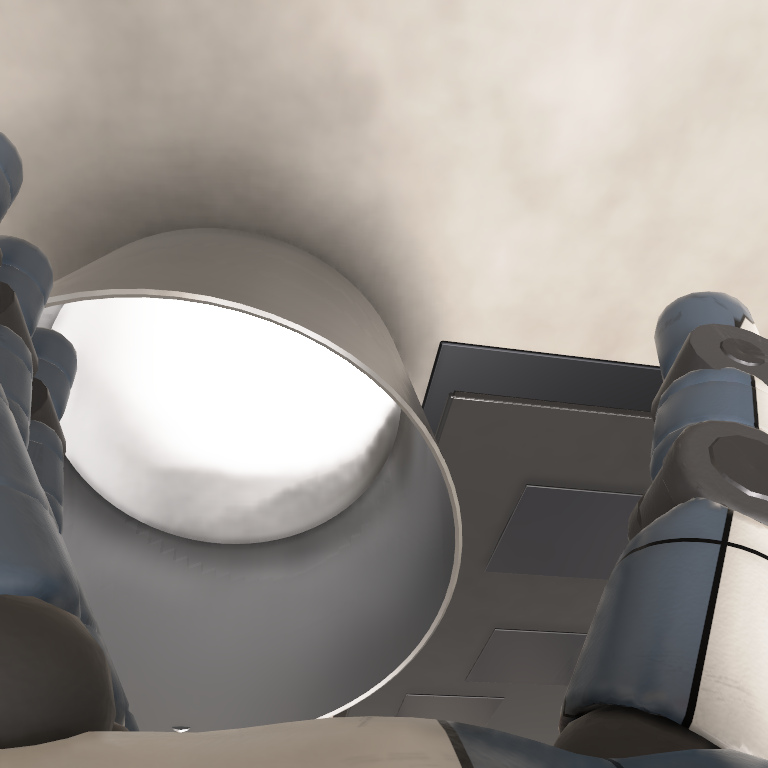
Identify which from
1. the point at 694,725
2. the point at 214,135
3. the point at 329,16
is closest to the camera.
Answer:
the point at 694,725

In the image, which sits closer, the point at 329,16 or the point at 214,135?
the point at 329,16

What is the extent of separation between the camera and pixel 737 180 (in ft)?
1.052

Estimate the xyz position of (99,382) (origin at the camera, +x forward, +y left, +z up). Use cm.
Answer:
(36.0, 16.8, 0.1)

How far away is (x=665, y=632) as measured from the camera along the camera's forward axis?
0.069 metres

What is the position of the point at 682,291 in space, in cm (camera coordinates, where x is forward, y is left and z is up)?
(36.5, -17.9, 5.6)

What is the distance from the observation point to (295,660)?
0.338m

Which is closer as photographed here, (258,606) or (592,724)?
(592,724)

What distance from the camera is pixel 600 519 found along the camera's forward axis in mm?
497

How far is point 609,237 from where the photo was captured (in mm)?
340

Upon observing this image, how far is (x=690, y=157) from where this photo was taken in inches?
12.27

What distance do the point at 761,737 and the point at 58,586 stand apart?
6.8 cm

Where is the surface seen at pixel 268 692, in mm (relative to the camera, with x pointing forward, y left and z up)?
(326, 62, -165)

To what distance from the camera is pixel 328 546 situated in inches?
15.66

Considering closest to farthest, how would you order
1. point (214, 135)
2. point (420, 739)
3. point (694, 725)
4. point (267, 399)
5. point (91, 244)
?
1. point (420, 739)
2. point (694, 725)
3. point (214, 135)
4. point (91, 244)
5. point (267, 399)

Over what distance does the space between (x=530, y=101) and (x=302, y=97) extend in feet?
0.357

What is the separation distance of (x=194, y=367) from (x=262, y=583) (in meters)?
0.146

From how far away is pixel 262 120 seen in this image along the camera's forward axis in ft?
0.960

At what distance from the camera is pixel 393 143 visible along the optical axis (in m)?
0.302

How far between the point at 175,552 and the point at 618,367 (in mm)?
317

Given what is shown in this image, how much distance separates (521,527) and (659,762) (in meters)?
0.474

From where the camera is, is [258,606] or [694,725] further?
[258,606]
